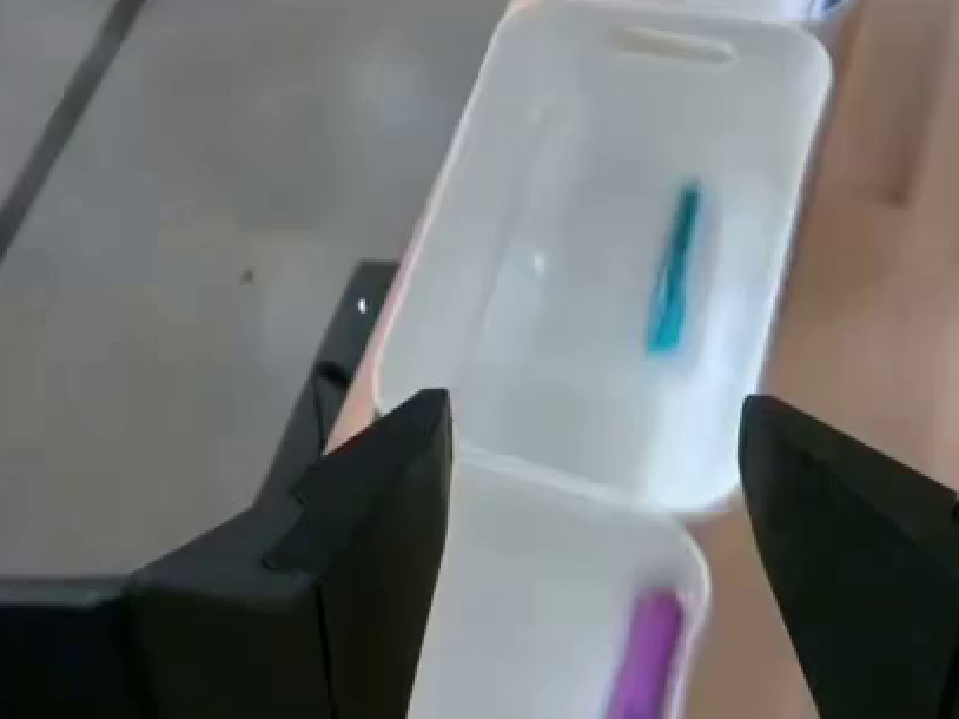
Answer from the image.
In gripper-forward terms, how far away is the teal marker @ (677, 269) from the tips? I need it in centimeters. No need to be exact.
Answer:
Estimated 23 centimeters.
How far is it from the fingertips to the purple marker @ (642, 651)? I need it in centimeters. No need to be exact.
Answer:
Something like 22 centimeters.
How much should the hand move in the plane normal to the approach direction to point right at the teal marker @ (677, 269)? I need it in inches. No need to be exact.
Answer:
You'd move 2 inches right and 2 inches down.
